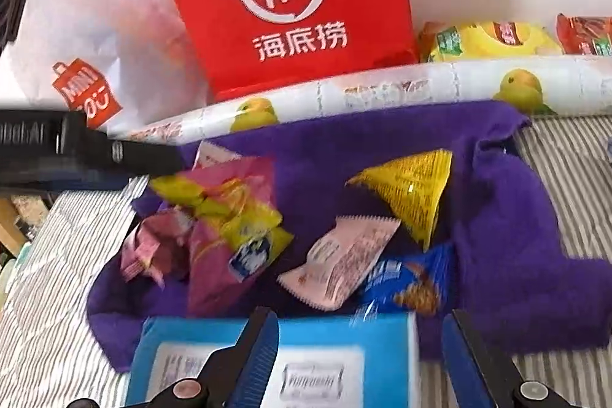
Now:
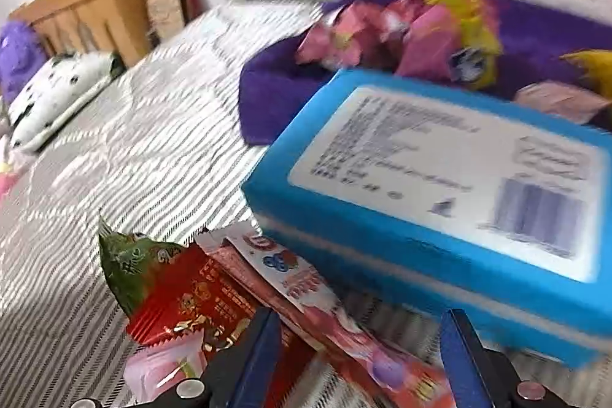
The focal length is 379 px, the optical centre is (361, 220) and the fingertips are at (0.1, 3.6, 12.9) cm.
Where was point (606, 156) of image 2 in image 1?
[365, 354]
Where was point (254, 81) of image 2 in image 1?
[98, 323]
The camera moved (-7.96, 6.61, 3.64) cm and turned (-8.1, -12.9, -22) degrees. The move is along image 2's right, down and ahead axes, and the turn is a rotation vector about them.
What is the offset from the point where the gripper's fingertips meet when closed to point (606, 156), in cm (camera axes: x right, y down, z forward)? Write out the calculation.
Match in image 1: (365, 354)
Lens distortion: too large to triangulate
Estimated depth ≈ 12.9 cm
Right of the camera ≈ 10.0 cm
Down from the camera ≈ -2.6 cm
From the fingertips = (right, down, depth) - fingertips = (10.0, -2.6, 12.9) - (0.1, 3.6, 12.9) = (9.9, -6.2, 0.0) cm
Between the fingers? no
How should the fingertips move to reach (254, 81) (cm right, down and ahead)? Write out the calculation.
Match in image 1: (98, 323)
Lens distortion: too large to triangulate
Estimated depth ≈ 23.1 cm
Right of the camera ≈ -7.0 cm
Down from the camera ≈ -9.2 cm
From the fingertips = (right, down, depth) - fingertips = (-7.0, -9.2, 23.1) - (0.1, 3.6, 12.9) = (-7.1, -12.8, 10.2) cm
Between the fingers? no
